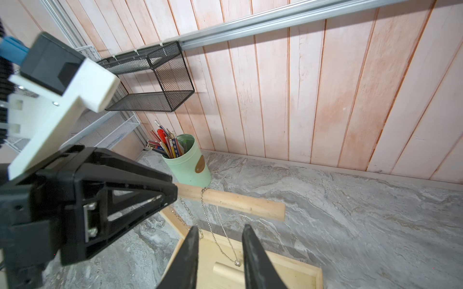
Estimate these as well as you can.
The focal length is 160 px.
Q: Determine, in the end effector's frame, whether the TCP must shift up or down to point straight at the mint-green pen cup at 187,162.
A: down
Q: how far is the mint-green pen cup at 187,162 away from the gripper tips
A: 369 mm
